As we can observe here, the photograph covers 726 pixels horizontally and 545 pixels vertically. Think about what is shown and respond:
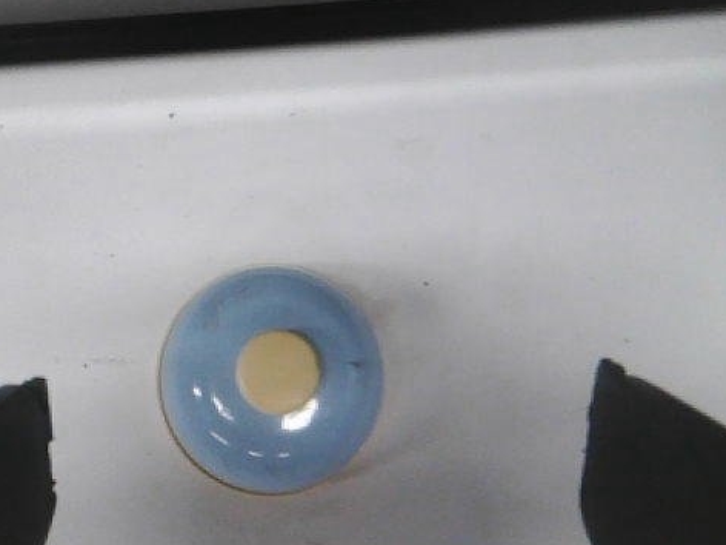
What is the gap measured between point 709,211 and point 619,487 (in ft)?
0.57

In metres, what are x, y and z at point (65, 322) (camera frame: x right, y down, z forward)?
(-0.087, 0.015, 0.216)

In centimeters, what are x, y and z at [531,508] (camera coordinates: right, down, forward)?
(4.9, 6.9, 22.6)

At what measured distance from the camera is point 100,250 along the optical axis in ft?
0.73

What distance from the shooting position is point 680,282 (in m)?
0.24

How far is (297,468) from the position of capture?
190 millimetres

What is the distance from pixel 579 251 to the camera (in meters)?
0.24

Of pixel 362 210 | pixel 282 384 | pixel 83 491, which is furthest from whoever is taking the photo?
pixel 362 210

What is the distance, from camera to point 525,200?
0.24 m

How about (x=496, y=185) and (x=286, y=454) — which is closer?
(x=286, y=454)

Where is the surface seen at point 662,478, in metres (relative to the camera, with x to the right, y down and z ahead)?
(0.036, 0.025, 0.095)

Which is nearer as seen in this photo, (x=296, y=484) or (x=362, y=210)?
(x=296, y=484)

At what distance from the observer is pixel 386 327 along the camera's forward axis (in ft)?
0.76

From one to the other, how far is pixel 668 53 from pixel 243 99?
14.3 cm

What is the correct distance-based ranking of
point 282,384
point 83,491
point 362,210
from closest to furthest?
point 282,384, point 83,491, point 362,210

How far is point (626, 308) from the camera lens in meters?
0.24

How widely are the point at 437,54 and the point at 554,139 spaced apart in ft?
0.15

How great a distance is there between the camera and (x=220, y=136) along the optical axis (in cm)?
23.4

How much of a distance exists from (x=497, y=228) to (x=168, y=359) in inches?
4.32

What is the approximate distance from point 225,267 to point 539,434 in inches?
4.19

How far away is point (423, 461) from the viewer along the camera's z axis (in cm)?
22.5

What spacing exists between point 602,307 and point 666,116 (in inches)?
2.71

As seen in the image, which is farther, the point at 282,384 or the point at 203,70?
the point at 203,70
